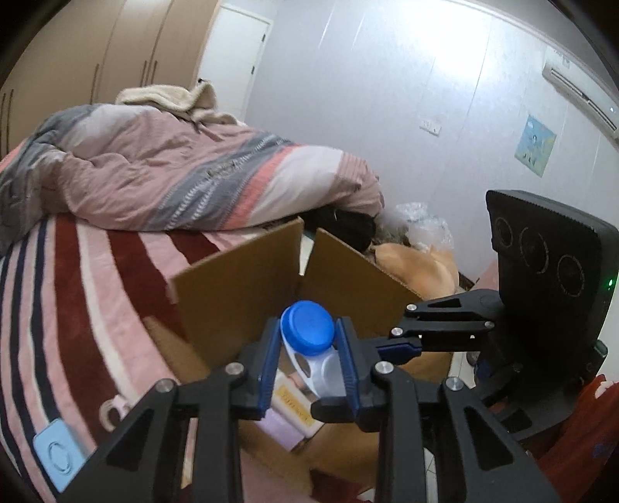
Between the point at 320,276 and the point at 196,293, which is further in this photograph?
the point at 320,276

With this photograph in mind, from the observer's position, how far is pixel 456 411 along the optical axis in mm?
51

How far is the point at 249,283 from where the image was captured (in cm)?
21.6

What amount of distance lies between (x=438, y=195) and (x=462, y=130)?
584 mm

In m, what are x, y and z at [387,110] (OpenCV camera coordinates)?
(0.667, -1.270, 1.612)

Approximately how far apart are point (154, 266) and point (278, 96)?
8.515 ft

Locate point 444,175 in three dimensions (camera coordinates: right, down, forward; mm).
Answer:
(1069, -681, 1546)

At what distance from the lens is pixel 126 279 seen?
322mm

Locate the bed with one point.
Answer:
(77, 290)

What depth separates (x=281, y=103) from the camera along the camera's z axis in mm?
2189

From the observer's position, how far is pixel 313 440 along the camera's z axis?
0.657 feet

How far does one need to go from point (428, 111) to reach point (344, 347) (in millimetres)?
2034

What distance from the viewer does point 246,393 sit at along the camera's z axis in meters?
0.07

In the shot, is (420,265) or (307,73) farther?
(307,73)

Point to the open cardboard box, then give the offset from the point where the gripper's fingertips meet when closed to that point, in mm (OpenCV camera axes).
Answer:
(232, 294), offset (-66, -6, 70)

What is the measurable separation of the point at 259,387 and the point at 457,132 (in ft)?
6.59

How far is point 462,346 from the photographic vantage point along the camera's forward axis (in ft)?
0.39

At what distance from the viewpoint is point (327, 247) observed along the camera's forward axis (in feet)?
0.78

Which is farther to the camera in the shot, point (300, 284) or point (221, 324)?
point (300, 284)
